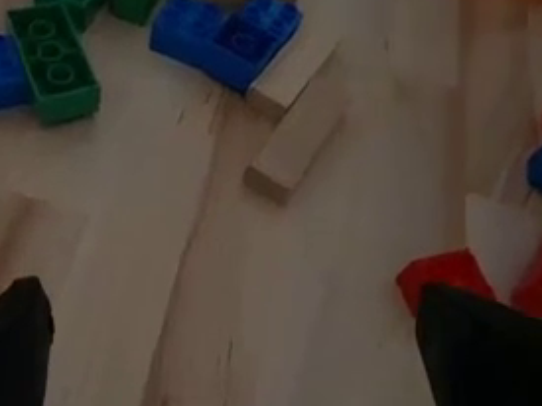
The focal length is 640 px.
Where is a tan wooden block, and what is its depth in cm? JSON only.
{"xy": [274, 172], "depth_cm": 31.5}
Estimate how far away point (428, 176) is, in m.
0.348
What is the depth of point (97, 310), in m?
0.279
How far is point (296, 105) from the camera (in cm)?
34.1
